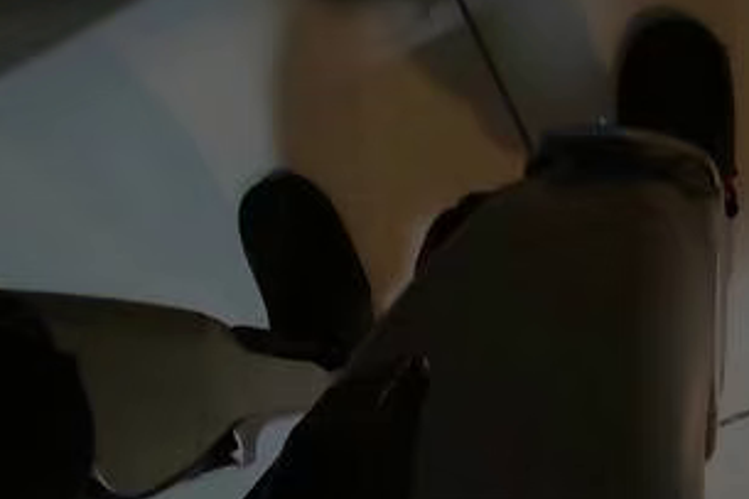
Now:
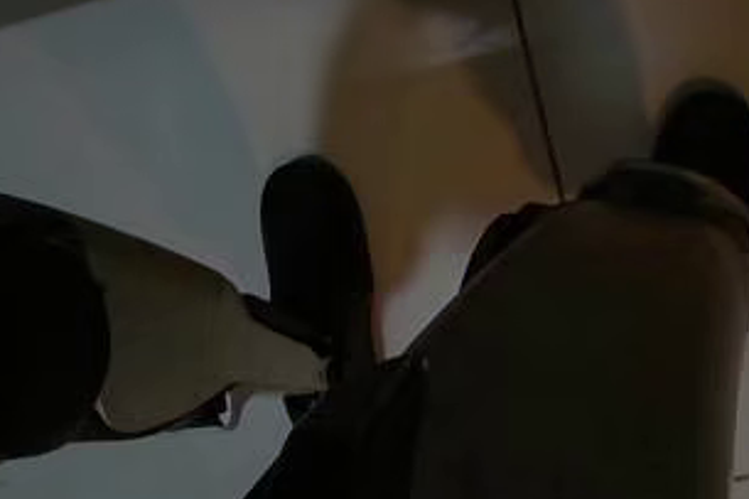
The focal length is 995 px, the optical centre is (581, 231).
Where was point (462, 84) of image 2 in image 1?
[413, 70]
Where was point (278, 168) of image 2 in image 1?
[248, 191]
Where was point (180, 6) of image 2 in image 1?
[115, 50]
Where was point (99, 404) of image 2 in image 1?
[97, 473]
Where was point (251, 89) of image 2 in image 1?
[204, 119]
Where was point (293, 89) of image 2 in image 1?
[246, 110]
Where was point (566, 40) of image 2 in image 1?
[506, 2]
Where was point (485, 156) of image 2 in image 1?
[451, 136]
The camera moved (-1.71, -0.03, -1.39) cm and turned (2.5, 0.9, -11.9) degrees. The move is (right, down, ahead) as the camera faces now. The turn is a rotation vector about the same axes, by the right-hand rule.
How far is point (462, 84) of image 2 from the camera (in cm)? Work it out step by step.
In image 1: (413, 70)
Lens distortion: small
Without the rotation = (413, 70) rotated by (-2.5, -0.9, 11.9) degrees = (430, 81)
Parallax in x = 430 − 462 = -32 px
Pixels from centre = 430 − 581 = -151 px
Depth = (focal length × move right − pixels from centre × move ahead) / parallax = (995 × (-1.71) − (-151) × (-1.39)) / (-32) = (-1701.45 − 209.89) / (-32) = -1911.34 / (-32) = 59.7 cm
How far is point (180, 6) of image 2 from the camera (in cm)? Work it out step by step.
In image 1: (115, 50)
Lens distortion: small
Without the rotation = (115, 50) rotated by (-2.5, -0.9, 11.9) degrees = (143, 0)
Parallax in x = 143 − 180 = -37 px
Pixels from centre = 143 − 581 = -438 px
Depth = (focal length × move right − pixels from centre × move ahead) / parallax = (995 × (-1.71) − (-438) × (-1.39)) / (-37) = (-1701.45 − 608.82) / (-37) = -2310.27 / (-37) = 62.4 cm
